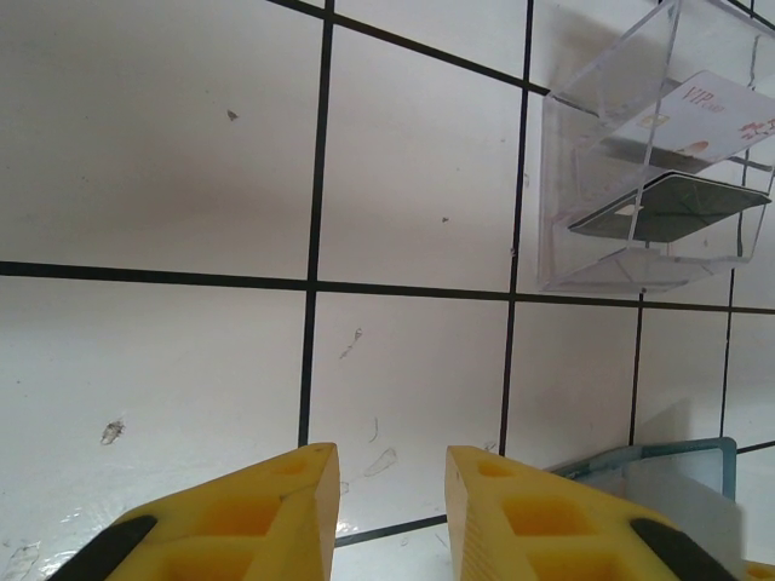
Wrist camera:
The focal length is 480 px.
[request] If the robot collected items in top-down order as shown in the photo, which of the white card located at 709,115 or the dark card located at 678,208 would be collected later?
[reply] the dark card
[request] Which direction, right or left, would you tug the white card located at 709,115 to get it farther from the middle of the image?
[reply] right
[request] Rotating the image by a half turn, which half holds the dark card located at 678,208, right or left?
[reply] left
